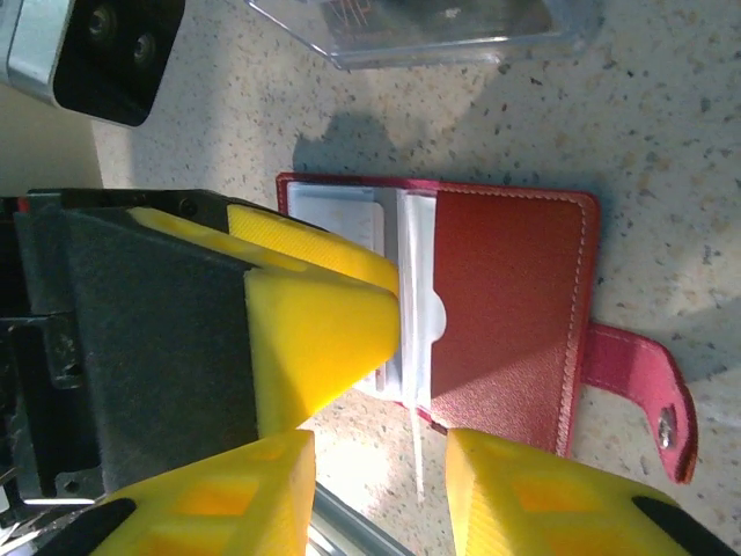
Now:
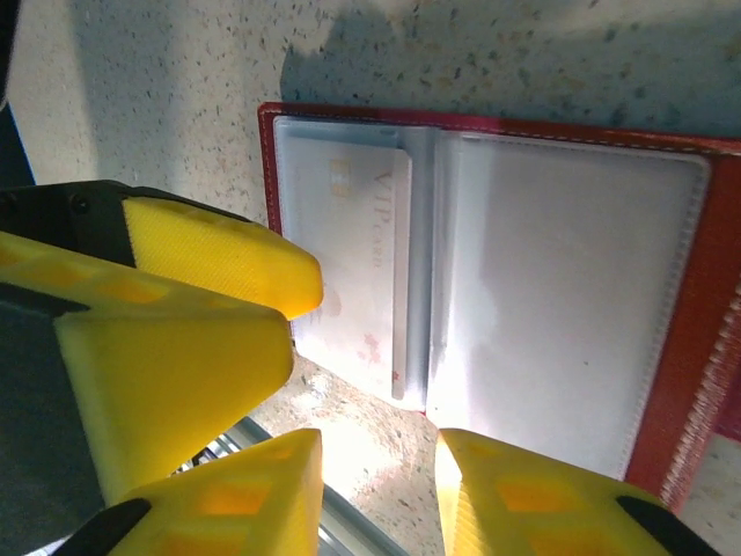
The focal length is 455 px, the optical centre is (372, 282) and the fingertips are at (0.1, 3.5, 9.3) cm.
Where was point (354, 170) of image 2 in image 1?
[345, 218]
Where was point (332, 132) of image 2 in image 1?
[330, 192]
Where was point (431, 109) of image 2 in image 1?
[396, 175]
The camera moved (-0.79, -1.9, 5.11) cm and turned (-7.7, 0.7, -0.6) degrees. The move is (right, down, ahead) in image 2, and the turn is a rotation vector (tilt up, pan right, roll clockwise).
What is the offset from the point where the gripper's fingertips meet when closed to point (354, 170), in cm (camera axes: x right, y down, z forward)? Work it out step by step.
Match in image 1: (345, 218)
Lens distortion: small
With the camera's turn undone = (345, 218) rotated by (7.7, -0.7, 0.6) degrees = (340, 154)
Parallax in y = 154 − 170 = -16 px
Pixels from centre = 154 − 282 = -128 px
Depth = (focal length × move down − pixels from centre × move ahead) / parallax = (455 × (-1.9) − (-128) × 5.11) / (-16) = (-864.5 − (-654.08)) / (-16) = -210.42 / (-16) = 13.2 cm
Right of the camera = (x − centre x) × depth / focal length = (354 − 372) × 13.2 / 455 = -0.5 cm
Down from the camera = (y − centre y) × depth / focal length = (170 − 282) × 13.2 / 455 = -3.2 cm
From the fingertips = (right, down, depth) − fingertips = (-0.5, -3.2, 13.2) − (0.1, 3.5, 9.3) = (-0.6, -6.7, 3.9) cm
If I closed now, would that point be between the fingertips? no
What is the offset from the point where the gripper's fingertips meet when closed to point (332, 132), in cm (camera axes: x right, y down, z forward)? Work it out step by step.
Match in image 1: (330, 192)
Lens distortion: small
With the camera's turn undone = (330, 192) rotated by (7.7, -0.7, 0.6) degrees = (324, 126)
Parallax in x = 324 − 332 = -8 px, too small to triangulate
Estimated depth ≈ 13.8 cm
Right of the camera = (x − centre x) × depth / focal length = (332 − 372) × 13.8 / 455 = -1.2 cm
Down from the camera = (y − centre y) × depth / focal length = (132 − 282) × 13.8 / 455 = -4.5 cm
From the fingertips = (right, down, depth) − fingertips = (-1.2, -4.5, 13.8) − (0.1, 3.5, 9.3) = (-1.3, -8.0, 4.5) cm
If I closed now, would that point be between the fingertips? no
